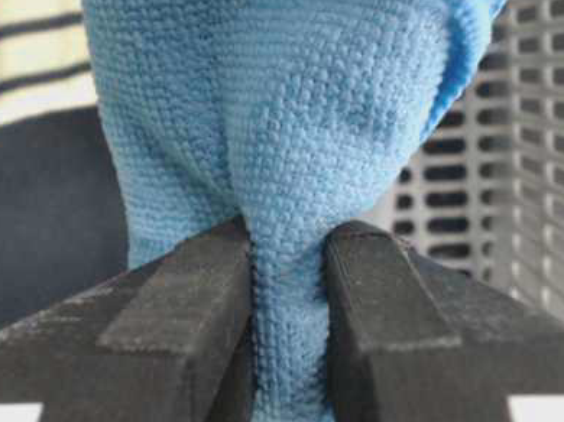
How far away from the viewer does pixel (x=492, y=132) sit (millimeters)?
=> approximately 457 mm
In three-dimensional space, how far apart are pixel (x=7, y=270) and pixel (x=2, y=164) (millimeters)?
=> approximately 46 mm
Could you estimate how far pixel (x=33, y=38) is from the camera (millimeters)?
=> approximately 339 mm
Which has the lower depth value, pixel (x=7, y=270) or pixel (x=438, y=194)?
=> pixel (x=7, y=270)
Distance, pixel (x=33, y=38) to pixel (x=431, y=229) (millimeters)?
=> approximately 235 mm
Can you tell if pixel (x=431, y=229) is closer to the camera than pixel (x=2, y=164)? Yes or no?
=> no
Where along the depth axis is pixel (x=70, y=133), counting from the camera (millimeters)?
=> approximately 374 mm
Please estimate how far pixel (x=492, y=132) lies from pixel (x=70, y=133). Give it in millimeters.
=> approximately 208 mm
